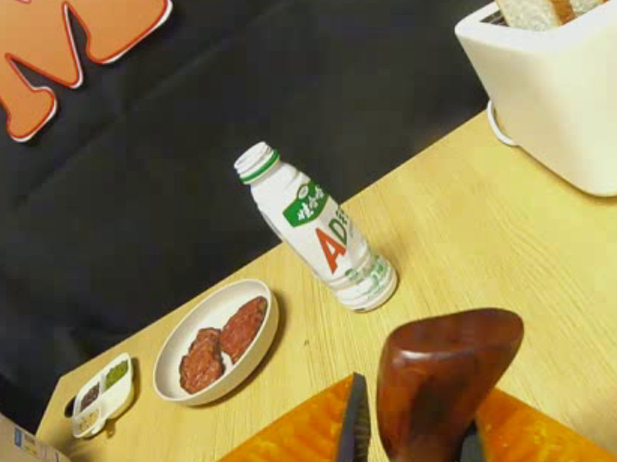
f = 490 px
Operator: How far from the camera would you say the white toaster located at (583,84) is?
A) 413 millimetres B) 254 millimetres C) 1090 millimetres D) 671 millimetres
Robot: B
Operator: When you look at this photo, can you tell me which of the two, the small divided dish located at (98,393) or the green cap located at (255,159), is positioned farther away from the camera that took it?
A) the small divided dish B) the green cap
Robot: A
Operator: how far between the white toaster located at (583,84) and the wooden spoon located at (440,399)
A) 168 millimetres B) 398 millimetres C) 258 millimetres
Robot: C
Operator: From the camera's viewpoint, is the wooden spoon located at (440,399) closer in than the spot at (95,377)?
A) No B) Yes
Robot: B
